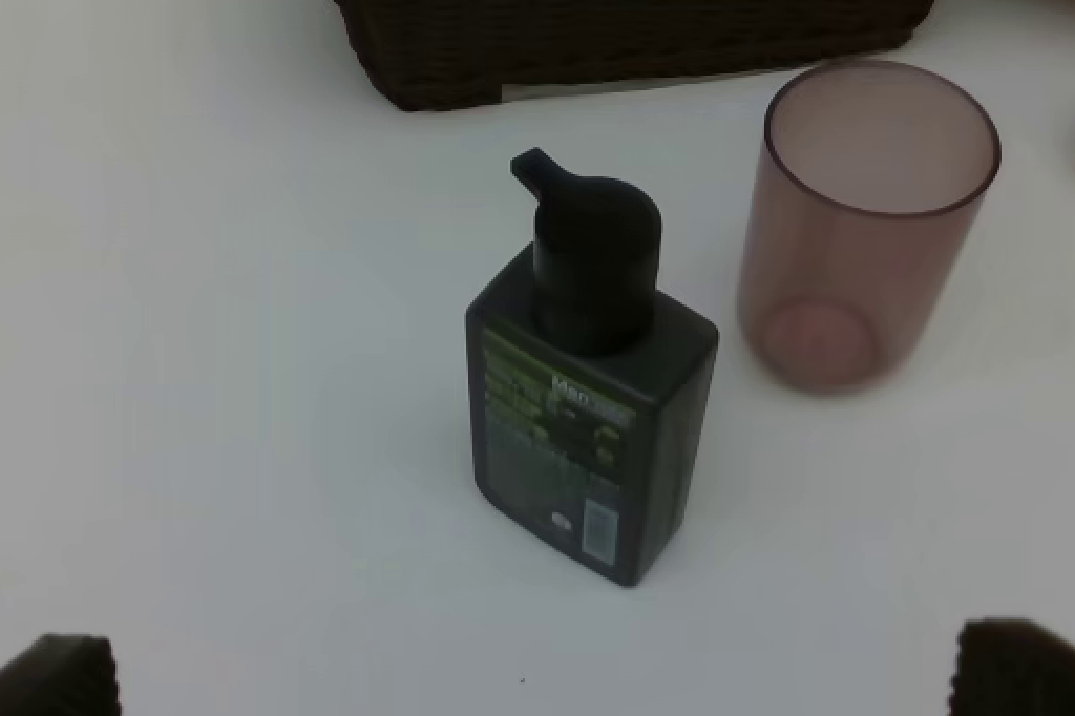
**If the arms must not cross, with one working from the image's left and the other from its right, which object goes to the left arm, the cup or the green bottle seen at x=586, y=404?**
the green bottle

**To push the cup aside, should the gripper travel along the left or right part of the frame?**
right

